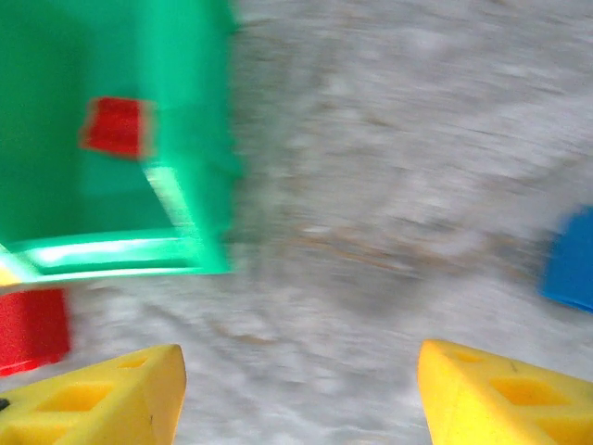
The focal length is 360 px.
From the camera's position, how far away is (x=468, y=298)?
0.171 metres

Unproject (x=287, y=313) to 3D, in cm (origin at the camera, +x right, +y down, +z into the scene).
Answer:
(-0.5, 4.8, 19.0)

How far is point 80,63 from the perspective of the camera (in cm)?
23.3

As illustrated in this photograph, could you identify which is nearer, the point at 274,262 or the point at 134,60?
the point at 274,262

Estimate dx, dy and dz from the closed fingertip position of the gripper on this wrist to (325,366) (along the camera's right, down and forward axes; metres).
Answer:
(0.013, 0.037, 0.089)

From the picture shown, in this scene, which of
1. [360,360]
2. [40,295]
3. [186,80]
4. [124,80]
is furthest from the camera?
[124,80]

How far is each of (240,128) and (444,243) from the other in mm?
127

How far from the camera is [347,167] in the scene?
192mm

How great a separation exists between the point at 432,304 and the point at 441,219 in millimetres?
42

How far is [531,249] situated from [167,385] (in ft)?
0.538

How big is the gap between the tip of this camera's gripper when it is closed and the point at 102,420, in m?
0.048

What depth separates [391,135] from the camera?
0.618 feet

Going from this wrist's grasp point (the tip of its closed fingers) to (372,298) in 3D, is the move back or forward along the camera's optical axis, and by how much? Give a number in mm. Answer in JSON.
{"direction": "forward", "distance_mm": 88}

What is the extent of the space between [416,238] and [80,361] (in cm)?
20.9

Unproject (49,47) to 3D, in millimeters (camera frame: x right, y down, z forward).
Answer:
(-147, -104, 212)

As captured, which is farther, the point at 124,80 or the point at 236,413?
the point at 124,80

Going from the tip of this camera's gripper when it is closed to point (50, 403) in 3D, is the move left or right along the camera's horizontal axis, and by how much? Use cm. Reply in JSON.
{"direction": "left", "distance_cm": 4.7}

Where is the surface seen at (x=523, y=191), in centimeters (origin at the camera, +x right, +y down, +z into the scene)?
(10.7, -1.5, 17.0)

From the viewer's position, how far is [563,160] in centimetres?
16.8

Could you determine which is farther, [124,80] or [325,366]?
[124,80]

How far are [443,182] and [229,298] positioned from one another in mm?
128

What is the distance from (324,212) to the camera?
0.192 metres

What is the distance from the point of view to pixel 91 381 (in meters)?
0.071

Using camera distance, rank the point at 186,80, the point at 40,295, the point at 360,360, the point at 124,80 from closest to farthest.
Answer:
the point at 186,80 < the point at 360,360 < the point at 40,295 < the point at 124,80

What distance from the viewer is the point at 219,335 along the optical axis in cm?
19.8

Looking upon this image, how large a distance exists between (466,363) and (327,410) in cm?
12.4

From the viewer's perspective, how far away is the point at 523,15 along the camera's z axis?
0.180 meters
